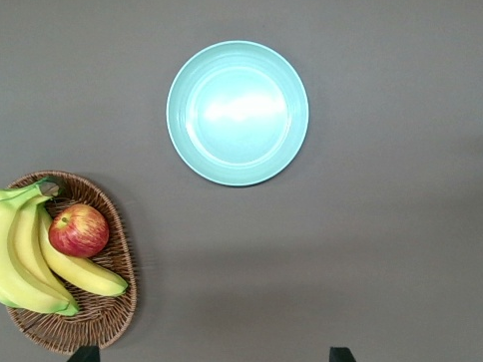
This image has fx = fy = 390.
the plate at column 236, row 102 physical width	19.6 cm.
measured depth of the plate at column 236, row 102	55.1 cm.
